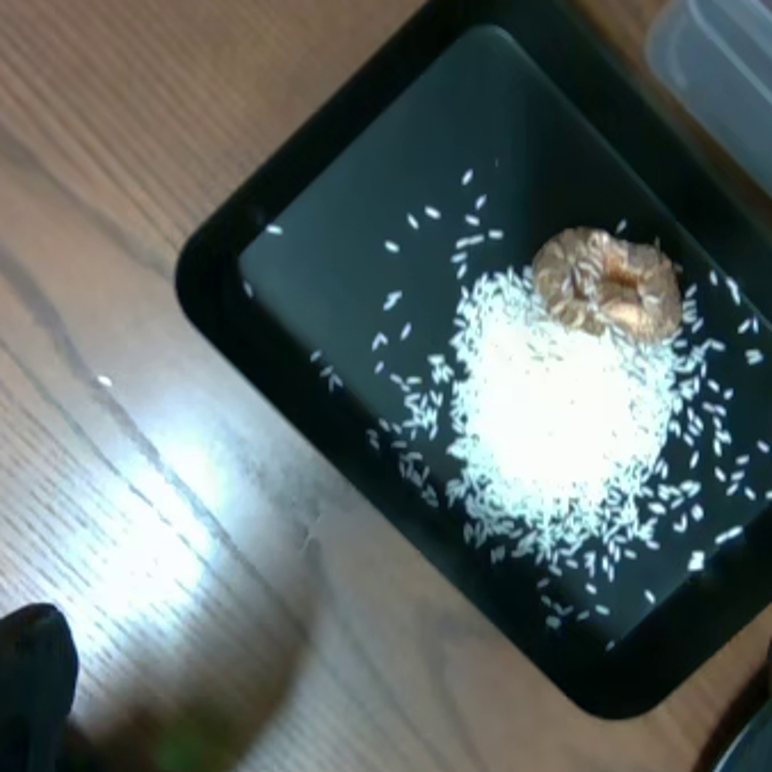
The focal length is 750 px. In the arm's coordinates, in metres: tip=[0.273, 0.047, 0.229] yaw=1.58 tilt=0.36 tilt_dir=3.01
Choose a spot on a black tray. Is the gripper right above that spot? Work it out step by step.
Black tray: at (494, 101)
Spot straight below the gripper: (396, 402)
Error right in the picture ≈ 0.041 m
Error up in the picture ≈ 0.130 m
Picture right, in the arm's axes = (cos(yaw), sin(yaw)) = (cos(1.58), sin(1.58)) = (-0.009, 1.000)
Picture up, in the arm's axes = (-sin(yaw), cos(yaw)) = (-1.000, -0.009)
Move = error right * picture right + error up * picture up = 0.041 * (-0.009, 1.000) + 0.130 * (-1.000, -0.009) = (-0.130, 0.040) m
Target = tip + move = (0.273, 0.047) + (-0.130, 0.040) = (0.143, 0.087) m
Distance to move = sqrt((-0.130)^2 + 0.040^2) = 0.136 m
Lined up (within 0.02 m)? 0.136 >= 0.02, so no
